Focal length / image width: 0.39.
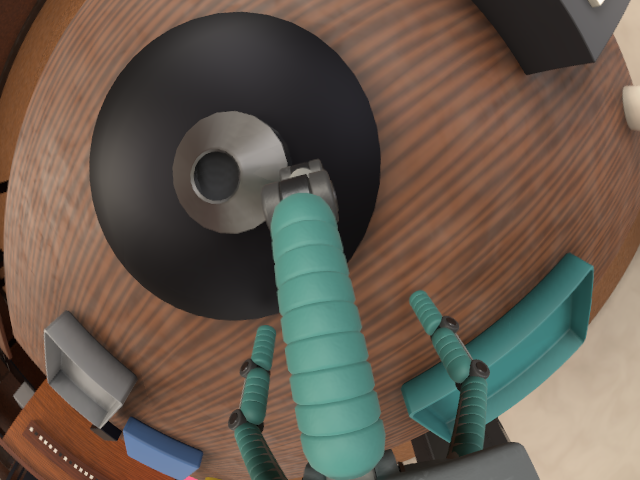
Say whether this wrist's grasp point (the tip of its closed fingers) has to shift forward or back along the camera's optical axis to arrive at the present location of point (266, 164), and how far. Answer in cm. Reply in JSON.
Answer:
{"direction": "back", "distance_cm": 5.4}

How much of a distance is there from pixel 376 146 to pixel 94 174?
0.241 meters

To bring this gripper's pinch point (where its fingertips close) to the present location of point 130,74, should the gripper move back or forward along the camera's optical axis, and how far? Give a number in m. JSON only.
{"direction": "back", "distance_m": 0.047}

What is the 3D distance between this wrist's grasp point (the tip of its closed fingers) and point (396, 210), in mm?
78

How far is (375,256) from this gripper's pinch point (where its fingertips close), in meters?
0.055

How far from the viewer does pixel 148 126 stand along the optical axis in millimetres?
140

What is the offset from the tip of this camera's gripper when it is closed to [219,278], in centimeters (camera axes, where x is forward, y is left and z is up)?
(0.9, 8.8, -0.2)

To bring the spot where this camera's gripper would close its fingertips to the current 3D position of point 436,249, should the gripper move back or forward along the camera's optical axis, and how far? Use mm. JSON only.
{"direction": "forward", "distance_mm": 36}

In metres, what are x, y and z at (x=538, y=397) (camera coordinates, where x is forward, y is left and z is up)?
(1.444, -2.192, -1.580)

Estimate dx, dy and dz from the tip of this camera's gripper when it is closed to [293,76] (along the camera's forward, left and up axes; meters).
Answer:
(-0.038, 0.026, 0.133)

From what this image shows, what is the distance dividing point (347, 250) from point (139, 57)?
0.772 feet

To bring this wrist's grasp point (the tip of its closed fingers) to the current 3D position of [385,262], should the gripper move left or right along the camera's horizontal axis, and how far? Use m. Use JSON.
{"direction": "right", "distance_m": 0.048}

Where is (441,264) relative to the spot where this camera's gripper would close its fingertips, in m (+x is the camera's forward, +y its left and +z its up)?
(0.042, -0.105, 0.005)

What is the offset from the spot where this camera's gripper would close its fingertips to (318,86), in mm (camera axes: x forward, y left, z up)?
(-35, 10, 126)

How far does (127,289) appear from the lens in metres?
0.218

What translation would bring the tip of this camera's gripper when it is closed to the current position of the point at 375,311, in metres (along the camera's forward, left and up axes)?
(0.057, -0.045, -0.041)

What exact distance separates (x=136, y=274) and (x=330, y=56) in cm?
24.3

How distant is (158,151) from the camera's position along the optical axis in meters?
0.147

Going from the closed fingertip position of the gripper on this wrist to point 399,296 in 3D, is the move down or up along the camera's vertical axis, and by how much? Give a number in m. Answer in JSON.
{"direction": "down", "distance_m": 0.026}

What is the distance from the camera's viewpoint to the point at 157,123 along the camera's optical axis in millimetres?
140
